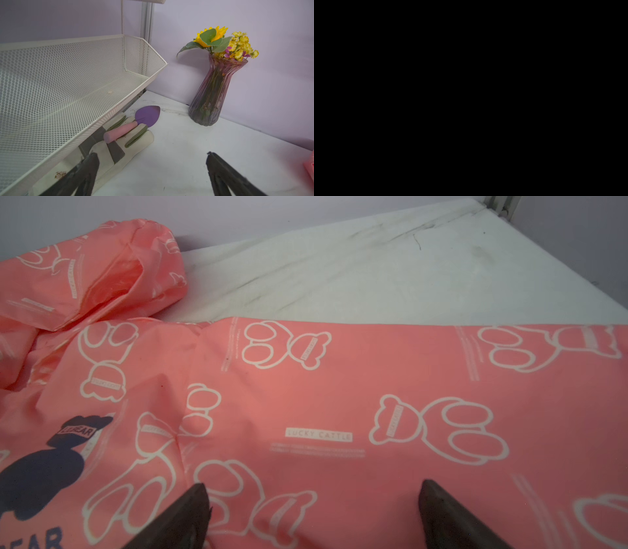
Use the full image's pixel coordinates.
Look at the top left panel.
**What is the fingertip distance to the glove @ [104, 153]? I need it in centimeters. Format: JSON**
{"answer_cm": 22.9}

